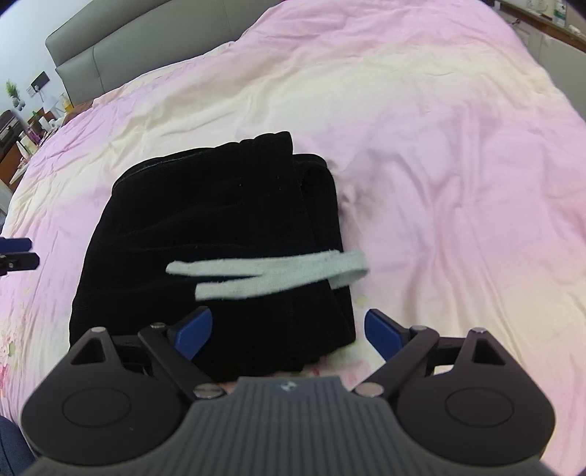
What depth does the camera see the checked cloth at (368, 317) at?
Can't see any checked cloth
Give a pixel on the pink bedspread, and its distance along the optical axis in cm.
(457, 164), 25.9 cm
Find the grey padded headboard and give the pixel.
(109, 55)
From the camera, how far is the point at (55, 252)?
37.5 cm
